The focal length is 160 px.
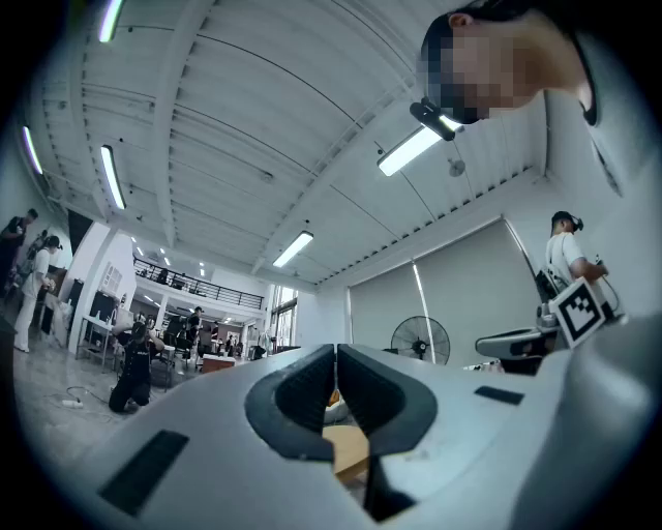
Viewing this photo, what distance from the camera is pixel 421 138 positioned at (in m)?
0.969

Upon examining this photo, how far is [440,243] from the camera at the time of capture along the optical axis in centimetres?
237.8

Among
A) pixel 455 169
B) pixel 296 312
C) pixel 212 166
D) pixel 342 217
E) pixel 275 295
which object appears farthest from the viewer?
pixel 275 295

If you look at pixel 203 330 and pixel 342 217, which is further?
pixel 203 330

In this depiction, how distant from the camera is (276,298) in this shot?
646.6 cm

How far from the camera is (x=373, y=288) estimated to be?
11.069ft

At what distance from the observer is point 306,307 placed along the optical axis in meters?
4.809

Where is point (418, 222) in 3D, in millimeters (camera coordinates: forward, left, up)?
(2365, -1427, 749)

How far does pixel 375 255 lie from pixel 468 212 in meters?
1.850

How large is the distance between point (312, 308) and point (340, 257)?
2067mm

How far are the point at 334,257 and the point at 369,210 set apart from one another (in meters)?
1.381

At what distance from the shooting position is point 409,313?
2599mm

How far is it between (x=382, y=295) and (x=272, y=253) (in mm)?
2464

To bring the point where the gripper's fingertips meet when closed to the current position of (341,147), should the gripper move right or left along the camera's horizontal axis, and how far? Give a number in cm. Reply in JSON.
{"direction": "right", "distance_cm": 8.2}

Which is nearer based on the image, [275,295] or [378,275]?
[378,275]

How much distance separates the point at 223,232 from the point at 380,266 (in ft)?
10.243

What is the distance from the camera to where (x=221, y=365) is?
2.172 meters

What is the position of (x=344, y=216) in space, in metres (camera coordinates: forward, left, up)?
(2.296, -0.178, 0.759)

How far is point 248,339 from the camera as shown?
5.986m

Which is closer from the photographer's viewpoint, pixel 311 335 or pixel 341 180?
pixel 341 180

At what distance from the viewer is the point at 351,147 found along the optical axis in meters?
1.291

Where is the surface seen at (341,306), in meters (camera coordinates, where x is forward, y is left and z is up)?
(3.671, -0.207, -0.974)

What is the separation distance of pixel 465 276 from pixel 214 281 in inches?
302.70

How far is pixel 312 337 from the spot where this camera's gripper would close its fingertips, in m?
4.508

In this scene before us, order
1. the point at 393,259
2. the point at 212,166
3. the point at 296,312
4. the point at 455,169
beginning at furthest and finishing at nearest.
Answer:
the point at 296,312
the point at 393,259
the point at 212,166
the point at 455,169

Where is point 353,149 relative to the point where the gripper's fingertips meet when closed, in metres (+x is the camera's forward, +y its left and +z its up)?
(1.174, -0.184, 1.183)

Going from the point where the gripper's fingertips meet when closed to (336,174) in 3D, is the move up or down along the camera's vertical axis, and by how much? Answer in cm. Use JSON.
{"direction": "up", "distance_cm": 104.7}
